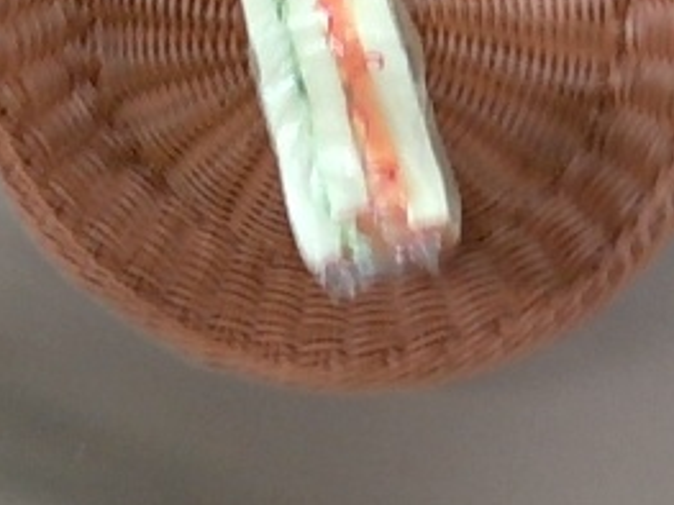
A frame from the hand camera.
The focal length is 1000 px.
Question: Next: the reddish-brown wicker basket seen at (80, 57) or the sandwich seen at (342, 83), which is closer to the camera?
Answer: the sandwich

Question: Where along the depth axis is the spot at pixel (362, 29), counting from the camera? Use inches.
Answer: ~13.1 in

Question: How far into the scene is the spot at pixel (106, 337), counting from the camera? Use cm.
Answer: ~48.4 cm

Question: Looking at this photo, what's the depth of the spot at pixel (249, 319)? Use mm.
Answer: ~424 mm

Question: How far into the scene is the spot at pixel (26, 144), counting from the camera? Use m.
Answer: ~0.403 m

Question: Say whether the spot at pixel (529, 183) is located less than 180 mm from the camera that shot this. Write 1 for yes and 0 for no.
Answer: 0

